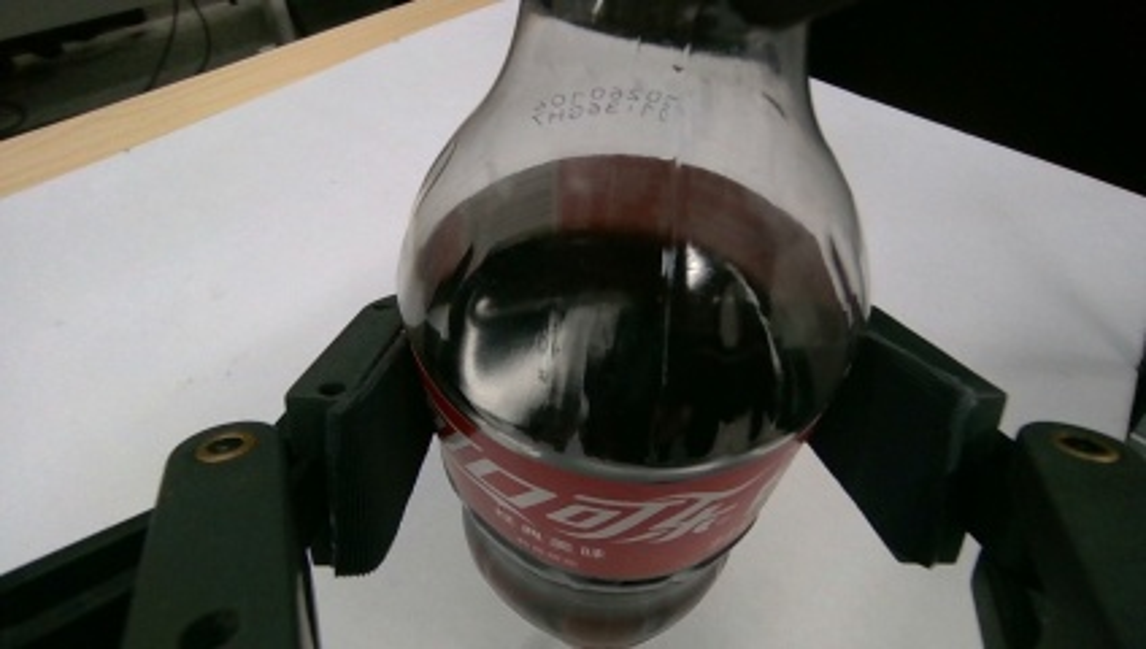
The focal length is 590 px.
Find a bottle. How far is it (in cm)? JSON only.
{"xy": [633, 293], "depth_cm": 7.0}
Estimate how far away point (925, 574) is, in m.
0.206
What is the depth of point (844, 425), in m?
0.097
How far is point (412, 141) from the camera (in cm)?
36.1
